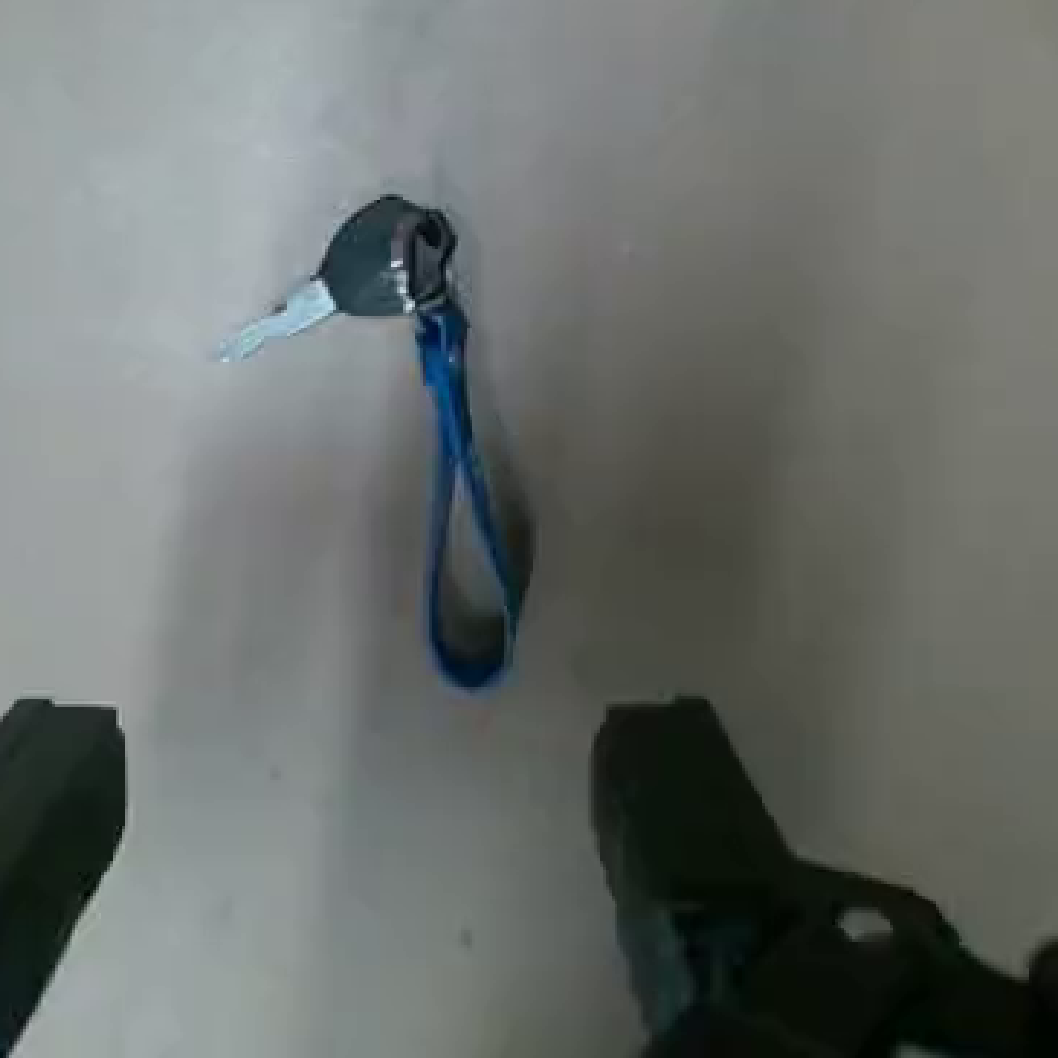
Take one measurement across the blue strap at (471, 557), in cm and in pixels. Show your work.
Actual size ≈ 9.8 cm
Opposite edges: (464, 319), (476, 687)
Apparent size = sqrt((476 - 464)^2 + (687 - 319)^2) = 368 px
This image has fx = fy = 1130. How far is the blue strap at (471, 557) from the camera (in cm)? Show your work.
Distance = focal length * actual size / apparent size = 1130 * 9.8 / 368 = 30.1 cm
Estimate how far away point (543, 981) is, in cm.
31.0
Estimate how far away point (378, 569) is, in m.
0.295
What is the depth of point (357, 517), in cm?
29.3
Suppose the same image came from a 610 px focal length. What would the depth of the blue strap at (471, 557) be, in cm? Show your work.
Distance = focal length * actual size / apparent size = 610 * 9.8 / 368 = 16.2 cm
